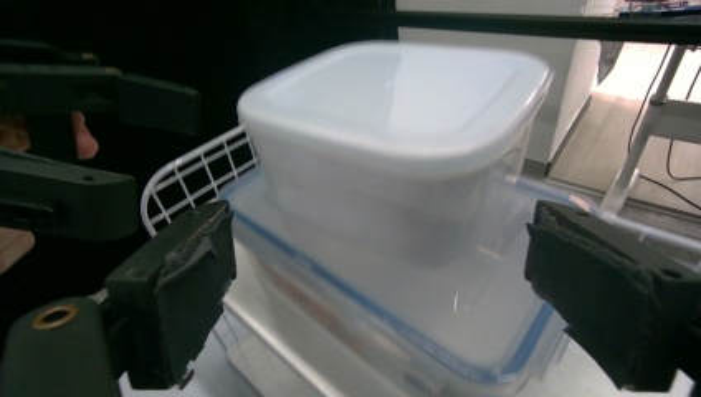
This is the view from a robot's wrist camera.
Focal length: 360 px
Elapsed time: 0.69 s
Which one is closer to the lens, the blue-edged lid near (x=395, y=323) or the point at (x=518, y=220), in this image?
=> blue-edged lid near (x=395, y=323)
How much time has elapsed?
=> The elapsed time is 0.69 s.
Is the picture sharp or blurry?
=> The picture is somewhat blurry, with soft edges on the containers.
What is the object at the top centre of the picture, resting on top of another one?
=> It is a plastic container with a white lid.
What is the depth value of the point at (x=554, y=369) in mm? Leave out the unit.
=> 371
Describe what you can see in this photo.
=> Two plastic containers are stacked in a white wire basket, between the dark jaws of a gripper. More dark gripper parts and someone's fingers show at the left. A floor with cables and a pale metal leg can be seen in the background at the upper right.
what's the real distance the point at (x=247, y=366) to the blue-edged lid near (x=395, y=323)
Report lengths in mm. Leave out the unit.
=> 328
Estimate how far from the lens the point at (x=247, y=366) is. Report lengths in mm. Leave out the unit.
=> 406
